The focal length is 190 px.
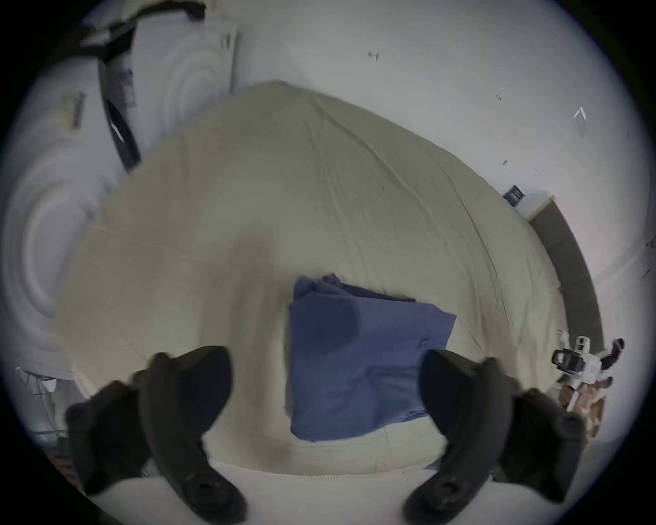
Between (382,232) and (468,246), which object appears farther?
(468,246)

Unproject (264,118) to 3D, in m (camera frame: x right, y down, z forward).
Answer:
(-0.162, -0.369, 0.387)

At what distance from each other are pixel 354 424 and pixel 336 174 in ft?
1.302

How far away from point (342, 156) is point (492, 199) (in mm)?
841

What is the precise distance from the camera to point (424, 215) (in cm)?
38.1

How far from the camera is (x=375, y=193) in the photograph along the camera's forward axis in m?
0.358

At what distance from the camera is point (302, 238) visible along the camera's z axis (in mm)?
265

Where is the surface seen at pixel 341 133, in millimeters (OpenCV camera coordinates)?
(34, -349, 446)

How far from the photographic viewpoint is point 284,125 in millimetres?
388

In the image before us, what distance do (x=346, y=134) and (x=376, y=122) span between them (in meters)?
0.276

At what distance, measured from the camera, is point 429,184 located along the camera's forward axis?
46.4 centimetres

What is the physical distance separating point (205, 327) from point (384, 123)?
2.834ft

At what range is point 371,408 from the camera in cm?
18.6

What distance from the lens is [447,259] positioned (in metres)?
0.341

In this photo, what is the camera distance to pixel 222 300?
200 mm

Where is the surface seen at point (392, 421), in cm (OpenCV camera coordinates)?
(8.0, 19.5, 17.9)

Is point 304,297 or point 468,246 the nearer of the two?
point 304,297

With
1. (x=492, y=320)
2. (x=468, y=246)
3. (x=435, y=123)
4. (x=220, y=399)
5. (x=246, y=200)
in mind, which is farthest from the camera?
(x=435, y=123)

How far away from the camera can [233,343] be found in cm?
18.5

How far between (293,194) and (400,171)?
30.9cm

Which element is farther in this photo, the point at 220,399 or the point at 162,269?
the point at 162,269

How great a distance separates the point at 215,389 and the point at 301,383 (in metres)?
0.137

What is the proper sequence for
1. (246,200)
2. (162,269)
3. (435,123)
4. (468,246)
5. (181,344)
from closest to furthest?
(181,344) → (162,269) → (246,200) → (468,246) → (435,123)
